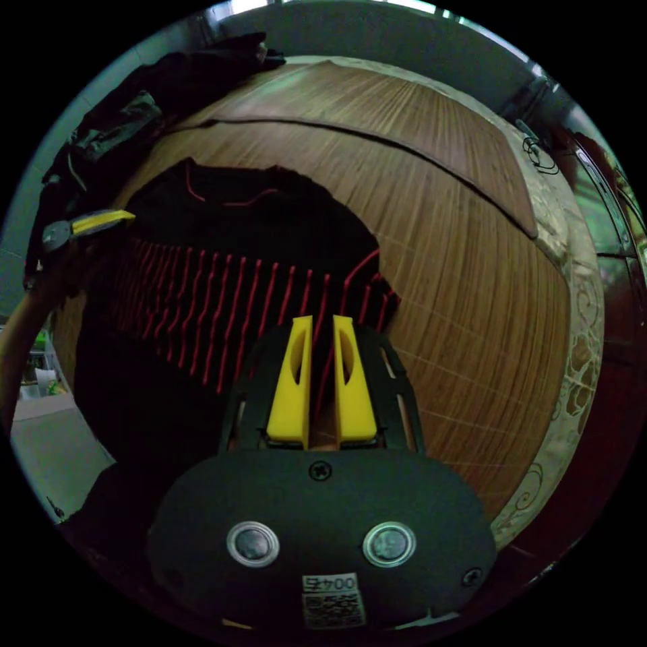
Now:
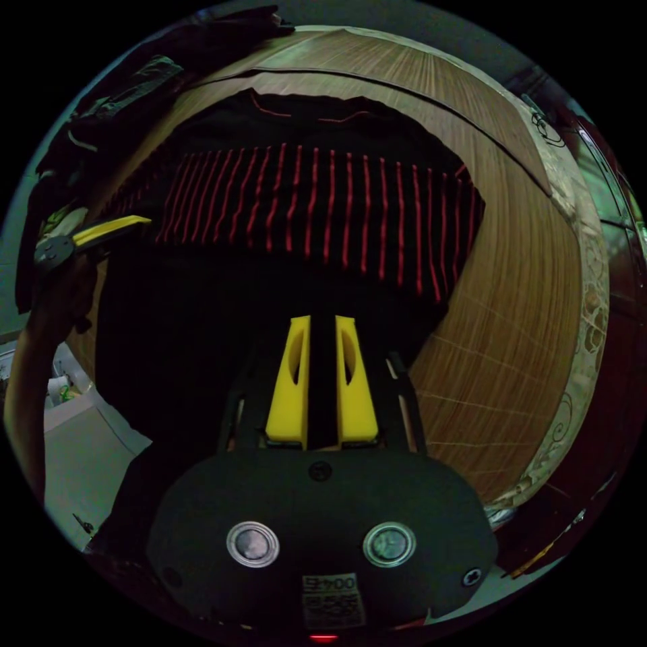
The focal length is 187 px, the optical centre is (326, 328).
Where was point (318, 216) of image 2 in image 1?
[208, 308]
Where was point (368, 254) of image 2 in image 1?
[245, 351]
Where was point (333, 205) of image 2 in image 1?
[220, 298]
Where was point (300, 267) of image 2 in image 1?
[193, 356]
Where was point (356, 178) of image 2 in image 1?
[247, 264]
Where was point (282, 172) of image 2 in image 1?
[189, 258]
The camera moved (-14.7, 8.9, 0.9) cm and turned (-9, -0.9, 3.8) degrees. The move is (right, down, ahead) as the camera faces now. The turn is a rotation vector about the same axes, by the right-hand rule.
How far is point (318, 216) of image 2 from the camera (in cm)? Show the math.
Same point in image 1: (208, 308)
Lens distortion: too large to triangulate
Depth ≈ 21.0 cm
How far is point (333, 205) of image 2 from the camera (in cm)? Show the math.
Same point in image 1: (220, 298)
Lens distortion: too large to triangulate
Depth ≈ 20.8 cm
